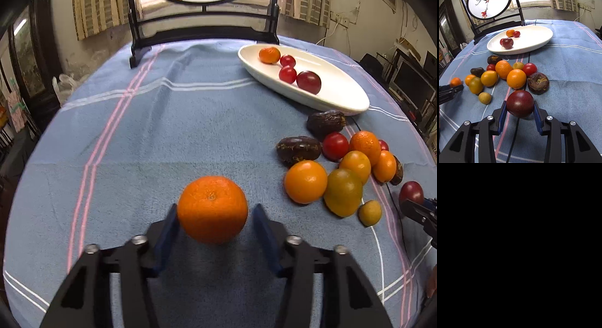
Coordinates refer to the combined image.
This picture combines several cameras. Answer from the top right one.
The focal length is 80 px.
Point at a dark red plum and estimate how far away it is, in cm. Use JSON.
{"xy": [520, 103], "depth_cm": 9.7}
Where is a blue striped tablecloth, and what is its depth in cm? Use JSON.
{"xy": [578, 74], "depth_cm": 14.4}
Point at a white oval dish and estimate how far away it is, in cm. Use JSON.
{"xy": [533, 46], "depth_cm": 18.7}
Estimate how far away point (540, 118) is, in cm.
7.7
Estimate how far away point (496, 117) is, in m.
0.078
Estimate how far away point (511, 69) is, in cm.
16.5
